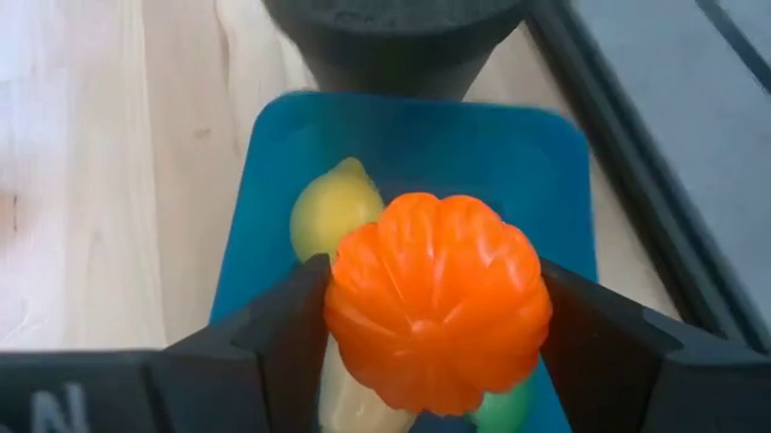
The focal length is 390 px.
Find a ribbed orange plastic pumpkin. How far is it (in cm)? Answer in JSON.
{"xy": [437, 308], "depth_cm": 7.5}
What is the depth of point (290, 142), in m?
0.166
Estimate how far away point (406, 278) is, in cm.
7.7
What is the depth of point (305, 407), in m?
0.081
